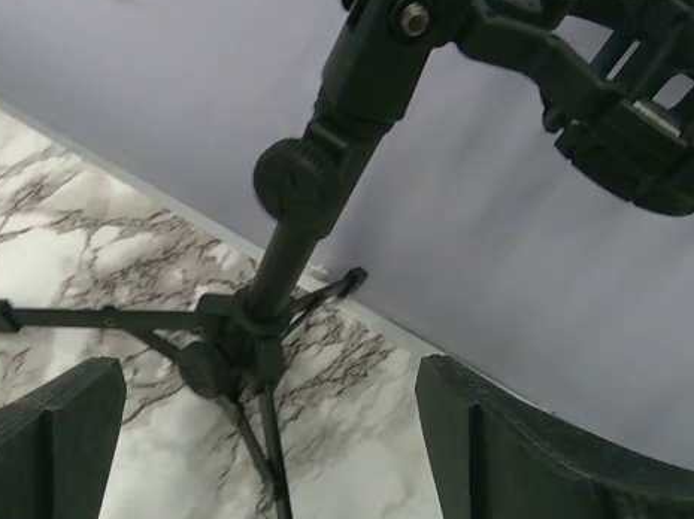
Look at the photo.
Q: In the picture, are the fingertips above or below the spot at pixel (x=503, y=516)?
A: above
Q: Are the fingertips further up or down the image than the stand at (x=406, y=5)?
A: down
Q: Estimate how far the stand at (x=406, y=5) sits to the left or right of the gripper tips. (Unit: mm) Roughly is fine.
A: 30 right
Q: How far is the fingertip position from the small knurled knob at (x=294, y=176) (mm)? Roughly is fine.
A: 49
